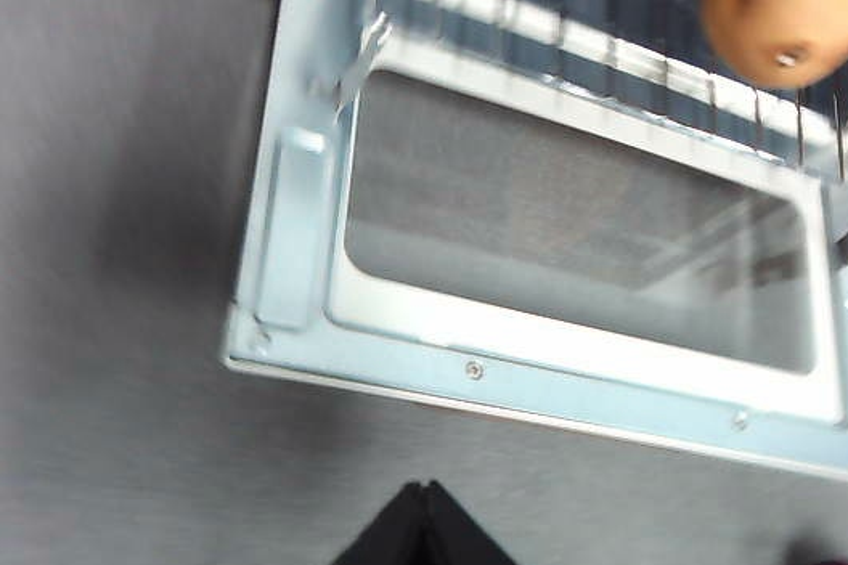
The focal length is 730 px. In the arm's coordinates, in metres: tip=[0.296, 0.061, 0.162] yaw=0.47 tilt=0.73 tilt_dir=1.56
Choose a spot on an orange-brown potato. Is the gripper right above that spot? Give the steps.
Orange-brown potato: at (782, 29)
Going straight down, the gripper lands at: (258, 552)
Gap right in the image ~ 0.145 m
Gap up in the image ~ 0.169 m
Image right, in the arm's axes = (cos(yaw), sin(yaw)) = (cos(0.47), sin(0.47)) = (0.892, 0.453)
Image up, in the arm's axes = (-sin(yaw), cos(yaw)) = (-0.453, 0.892)
Move = gap right * image right + gap up * image up = 0.145 * (0.892, 0.453) + 0.169 * (-0.453, 0.892) = (0.053, 0.216) m
New position = tip + move = (0.296, 0.061) + (0.053, 0.216) = (0.349, 0.277) m
Length of the move = sqrt(0.053**2 + 0.216**2) = 0.222 m
Lined up (within 0.02 m)? 0.222 >= 0.02, so no
